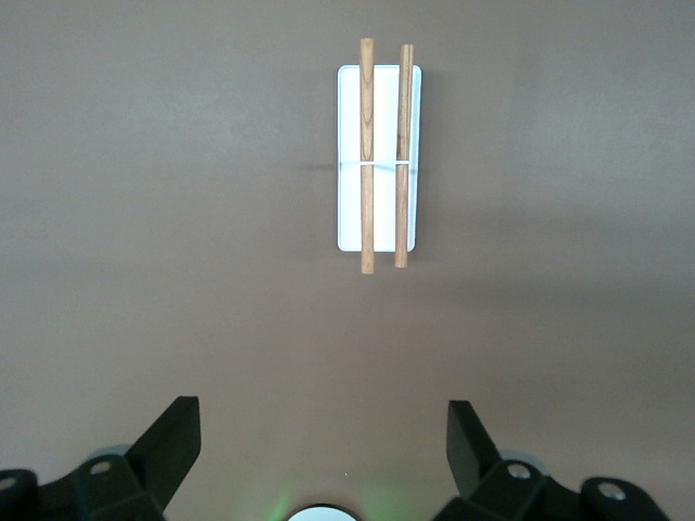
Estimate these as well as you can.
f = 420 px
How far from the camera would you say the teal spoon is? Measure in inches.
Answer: Teal spoon not found
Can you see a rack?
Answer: Yes
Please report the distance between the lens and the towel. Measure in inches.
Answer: Not in the image
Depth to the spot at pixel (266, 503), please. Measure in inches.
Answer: 27.4
